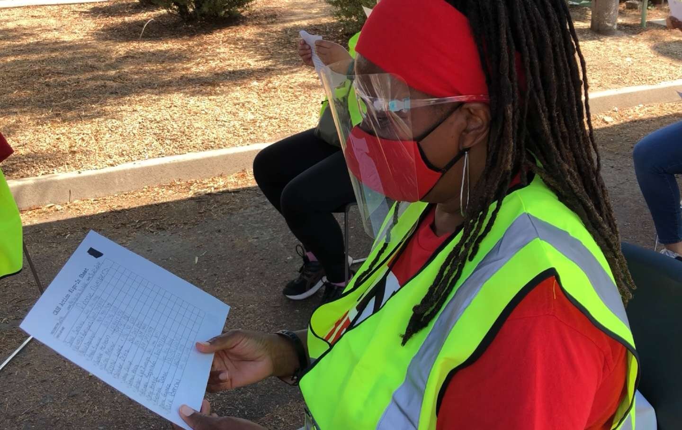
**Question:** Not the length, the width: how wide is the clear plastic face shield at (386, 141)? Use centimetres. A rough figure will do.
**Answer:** 21

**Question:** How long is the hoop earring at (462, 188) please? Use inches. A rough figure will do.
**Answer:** 3

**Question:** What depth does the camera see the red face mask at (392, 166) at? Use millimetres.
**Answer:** 1205

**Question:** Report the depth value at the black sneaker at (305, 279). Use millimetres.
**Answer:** 2330

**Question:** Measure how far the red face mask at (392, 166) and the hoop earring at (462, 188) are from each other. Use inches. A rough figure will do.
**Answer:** 4

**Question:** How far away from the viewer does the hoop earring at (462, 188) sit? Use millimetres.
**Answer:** 1172

